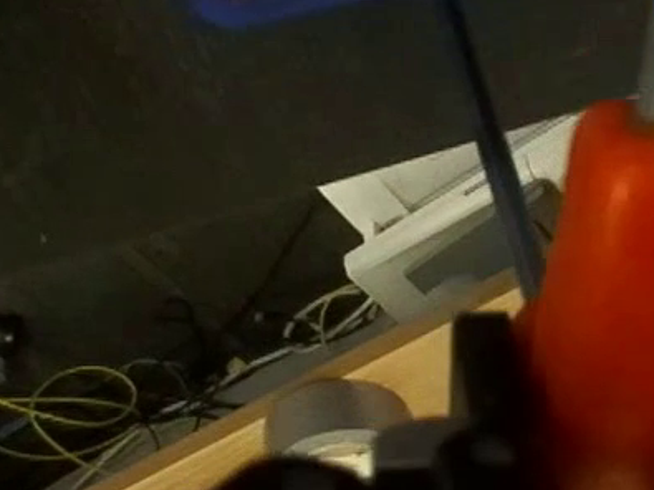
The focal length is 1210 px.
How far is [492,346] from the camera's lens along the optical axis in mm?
153

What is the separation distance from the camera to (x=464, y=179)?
129.9cm

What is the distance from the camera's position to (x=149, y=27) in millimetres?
374

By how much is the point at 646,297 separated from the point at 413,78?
0.266 meters

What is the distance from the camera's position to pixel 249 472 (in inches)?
4.67

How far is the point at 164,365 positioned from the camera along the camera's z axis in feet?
5.648

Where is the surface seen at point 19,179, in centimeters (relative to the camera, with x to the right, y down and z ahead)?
(-10.2, -2.1, 41.3)

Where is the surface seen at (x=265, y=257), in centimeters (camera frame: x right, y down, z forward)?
(-8.0, 1.8, 161.7)

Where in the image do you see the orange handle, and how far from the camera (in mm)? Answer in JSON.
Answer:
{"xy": [646, 267], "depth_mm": 131}

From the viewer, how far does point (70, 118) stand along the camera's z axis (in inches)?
15.55

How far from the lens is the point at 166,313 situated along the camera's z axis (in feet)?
5.489

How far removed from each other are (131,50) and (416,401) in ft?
1.712

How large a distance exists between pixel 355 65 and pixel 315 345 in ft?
4.386

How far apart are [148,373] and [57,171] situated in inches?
52.91

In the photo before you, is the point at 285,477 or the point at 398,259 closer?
the point at 285,477

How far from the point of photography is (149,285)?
1.635 meters
